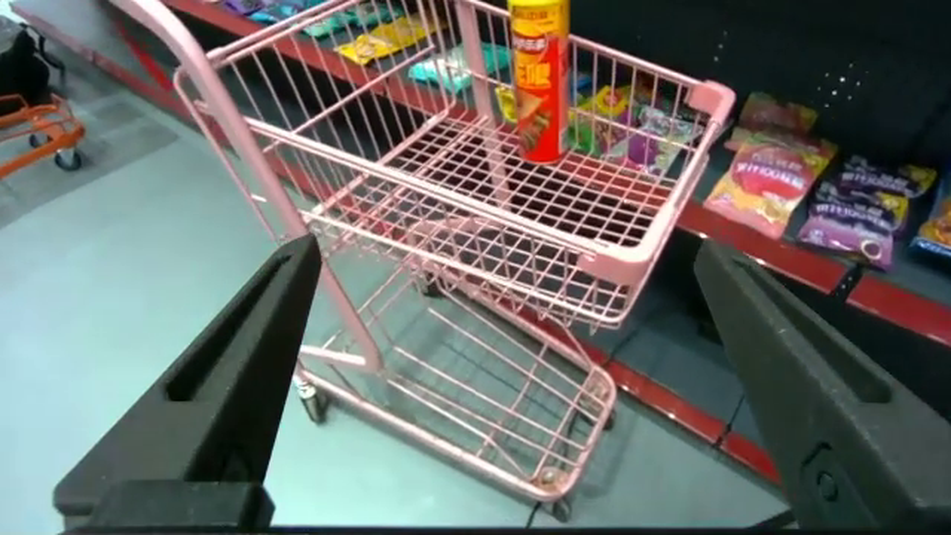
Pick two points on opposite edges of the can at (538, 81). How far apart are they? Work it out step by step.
Real span ≈ 6.5 cm
Opposite edges: (513, 82), (568, 80)
Apparent span = √((568 − 513)² + (82 − 80)²) = 55 px
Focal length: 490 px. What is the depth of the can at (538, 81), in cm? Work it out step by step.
Distance from the camera = focal length × real span / apparent span = 490 × 6.5 / 55 = 57.9 cm
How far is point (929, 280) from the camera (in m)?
0.624
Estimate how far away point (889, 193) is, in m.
0.713
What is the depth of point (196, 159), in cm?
172.8
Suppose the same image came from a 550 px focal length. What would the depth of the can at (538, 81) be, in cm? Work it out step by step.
Distance from the camera = focal length × real span / apparent span = 550 × 6.5 / 55 = 65.0 cm
